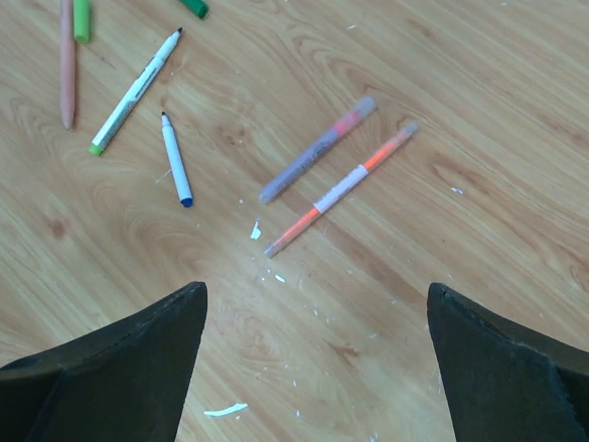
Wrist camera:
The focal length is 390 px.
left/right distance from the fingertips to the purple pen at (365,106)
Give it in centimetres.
right 4.3
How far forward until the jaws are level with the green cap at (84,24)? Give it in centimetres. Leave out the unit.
29.0
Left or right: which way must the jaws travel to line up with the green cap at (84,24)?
left
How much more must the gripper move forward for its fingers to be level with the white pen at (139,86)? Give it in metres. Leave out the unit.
0.235
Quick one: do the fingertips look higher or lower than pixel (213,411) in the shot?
higher
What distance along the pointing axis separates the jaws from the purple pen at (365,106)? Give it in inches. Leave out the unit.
7.9
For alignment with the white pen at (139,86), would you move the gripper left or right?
left
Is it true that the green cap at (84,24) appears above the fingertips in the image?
yes
